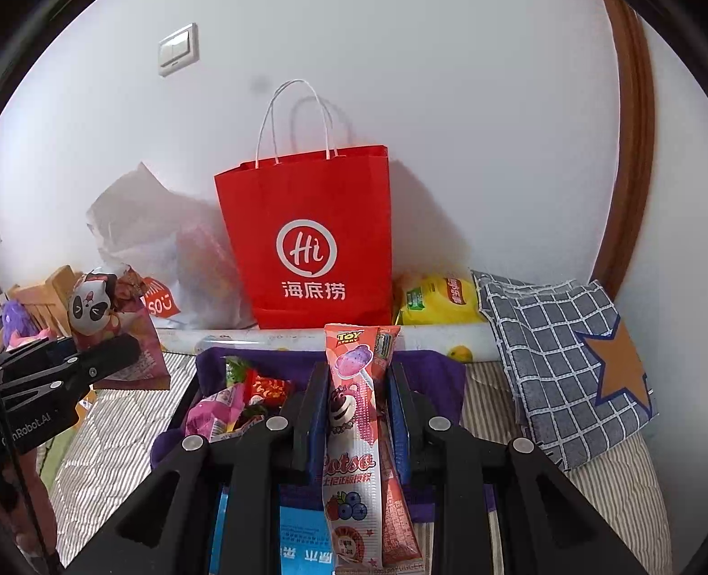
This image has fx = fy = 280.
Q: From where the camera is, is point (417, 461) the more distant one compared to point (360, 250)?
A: no
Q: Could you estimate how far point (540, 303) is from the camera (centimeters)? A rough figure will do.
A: 37 centimetres
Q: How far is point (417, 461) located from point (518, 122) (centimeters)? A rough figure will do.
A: 46 centimetres
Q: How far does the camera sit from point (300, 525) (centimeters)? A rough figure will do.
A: 16 centimetres
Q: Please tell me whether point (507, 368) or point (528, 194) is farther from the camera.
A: point (528, 194)
